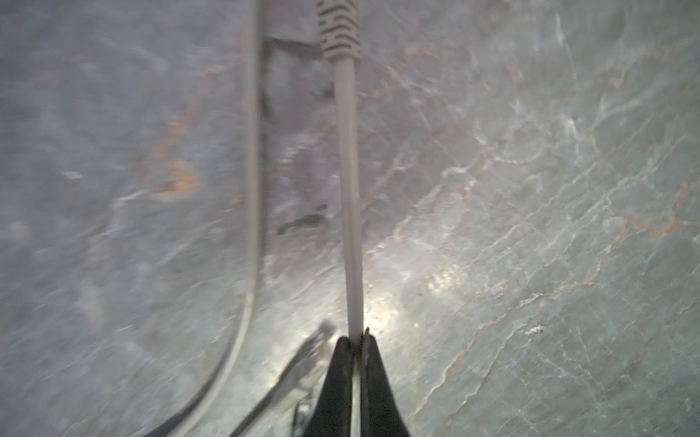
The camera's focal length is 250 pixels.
Input: Tell me the distance from the viewpoint to the point at (404, 376). Use millimeters. Answer in JSON.
Output: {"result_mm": 142}
Input: Say the depth of the point at (197, 273). Use millimeters. Answer in JSON.
Output: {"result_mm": 125}
Input: Give me the depth of the point at (378, 179). Use millimeters. Answer in JSON.
Output: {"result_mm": 121}
Input: depth from camera for the point at (529, 237)
Use millimeters. Answer in JSON.
Output: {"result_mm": 131}
Input: The point at (450, 110) is less than 90 mm from camera, true? Answer in JSON.
Output: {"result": false}
Input: Checking: how far is the point at (390, 152) from my camera right now? Use millimeters. Answer in JSON.
Output: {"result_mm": 119}
